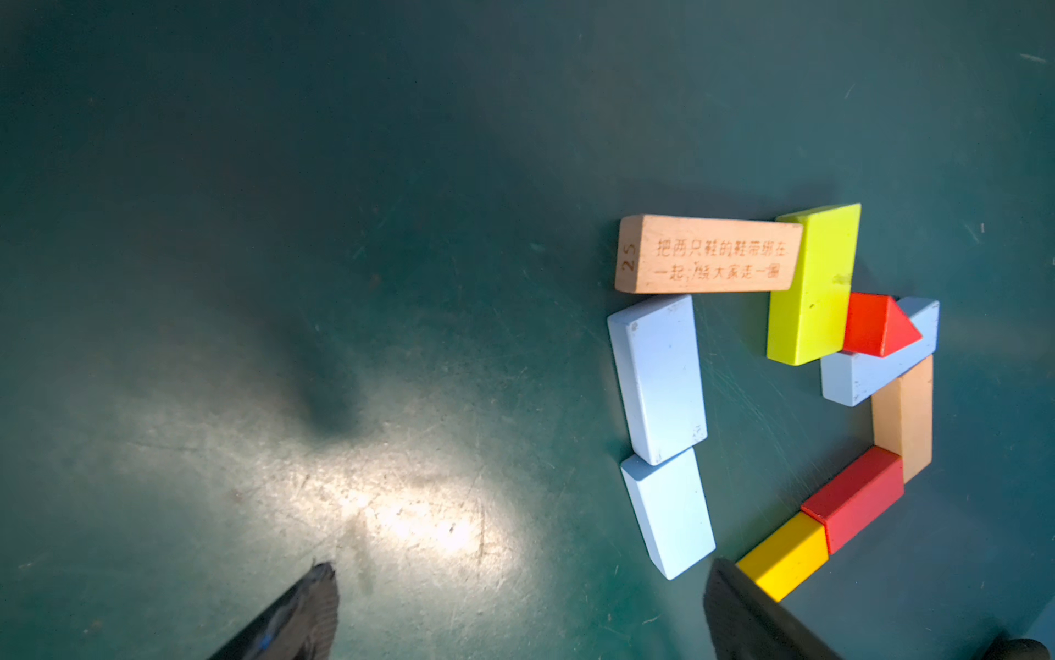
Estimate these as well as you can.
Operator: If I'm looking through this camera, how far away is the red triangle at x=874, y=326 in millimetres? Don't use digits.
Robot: one hundred fifty-five millimetres
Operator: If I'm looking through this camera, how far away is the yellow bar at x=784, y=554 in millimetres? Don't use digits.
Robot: one hundred ninety-eight millimetres
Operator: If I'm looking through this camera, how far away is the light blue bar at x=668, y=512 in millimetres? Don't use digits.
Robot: one hundred sixty-one millimetres
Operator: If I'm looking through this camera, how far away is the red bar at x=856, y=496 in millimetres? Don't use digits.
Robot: two hundred two millimetres
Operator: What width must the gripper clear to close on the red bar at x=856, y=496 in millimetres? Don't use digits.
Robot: thirty-one millimetres
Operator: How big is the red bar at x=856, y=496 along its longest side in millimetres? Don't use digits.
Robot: fifty-nine millimetres
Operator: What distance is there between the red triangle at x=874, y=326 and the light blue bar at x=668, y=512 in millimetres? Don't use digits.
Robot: one hundred fourteen millimetres
